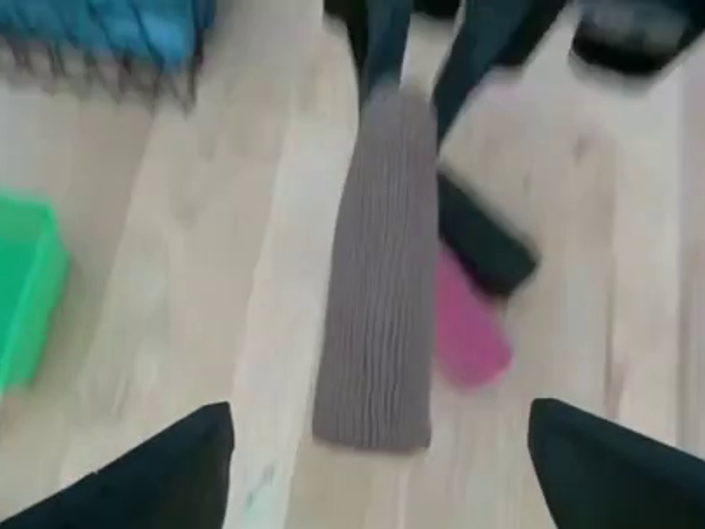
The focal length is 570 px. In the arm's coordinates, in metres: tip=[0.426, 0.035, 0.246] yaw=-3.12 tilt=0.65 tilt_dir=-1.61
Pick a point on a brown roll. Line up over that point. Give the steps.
Brown roll: pixel (379, 334)
Spot straight below the gripper: (365, 438)
Gap right in the picture ~ 0.004 m
Gap up in the picture ~ 0.026 m
Picture right, in the arm's axes = (cos(yaw), sin(yaw)) = (cos(-3.12), sin(-3.12)) = (-1.000, -0.022)
Picture up, in the arm's axes = (-sin(yaw), cos(yaw)) = (0.022, -1.000)
Move = gap right * picture right + gap up * picture up = 0.004 * (-1.000, -0.022) + 0.026 * (0.022, -1.000) = (-0.003, -0.026) m
New position = tip + move = (0.426, 0.035) + (-0.003, -0.026) = (0.423, 0.009) m
Distance to move = sqrt((-0.003)**2 + (-0.026)**2) = 0.026 m
Lined up before the move (within 0.02 m)? 0.026 >= 0.02, so no
